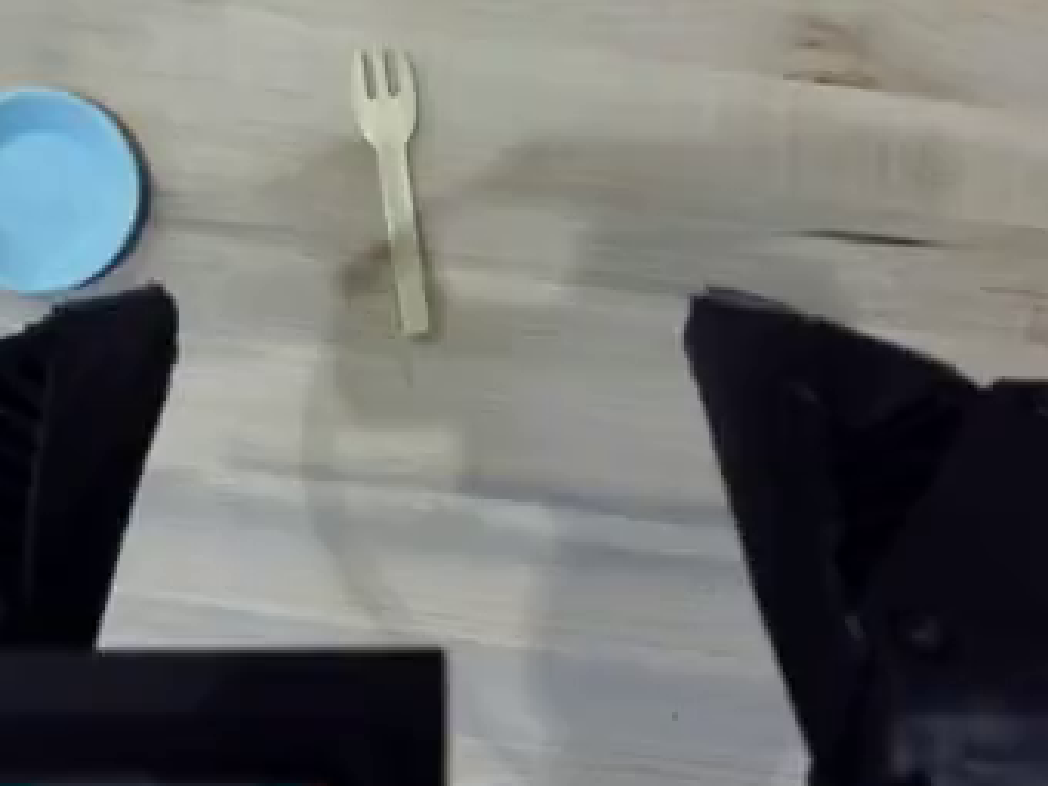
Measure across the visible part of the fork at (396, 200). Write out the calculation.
Real span ≈ 11.3 cm
Opposite edges: (380, 50), (412, 338)
Span in the image = √((412 − 380)² + (338 − 50)²) = 290 px
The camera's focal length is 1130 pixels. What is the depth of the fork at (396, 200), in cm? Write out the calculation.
Depth = focal length × real span / span in the image = 1130 × 11.3 / 290 = 44.0 cm
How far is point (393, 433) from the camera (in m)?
0.45
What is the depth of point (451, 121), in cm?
44.3
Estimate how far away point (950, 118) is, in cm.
44.4
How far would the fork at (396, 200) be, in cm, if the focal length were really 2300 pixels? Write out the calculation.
Depth = focal length × real span / span in the image = 2300 × 11.3 / 290 = 89.6 cm
